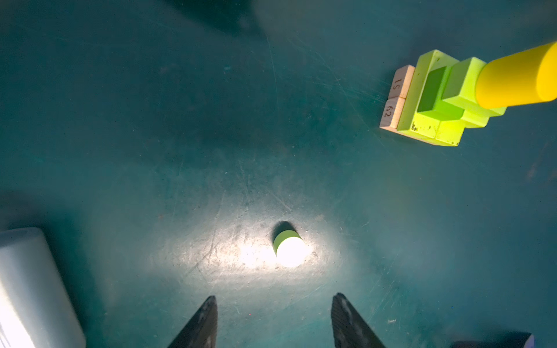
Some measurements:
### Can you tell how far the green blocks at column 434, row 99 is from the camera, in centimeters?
Around 14.8 centimeters.

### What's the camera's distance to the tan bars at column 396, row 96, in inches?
Roughly 6.9 inches.

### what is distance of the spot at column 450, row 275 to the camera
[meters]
0.272 meters or so.

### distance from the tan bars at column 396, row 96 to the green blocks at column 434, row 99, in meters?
That's roughly 0.033 meters.

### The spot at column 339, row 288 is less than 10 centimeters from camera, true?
Nope.

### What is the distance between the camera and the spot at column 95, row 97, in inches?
Somewhere near 5.5 inches.

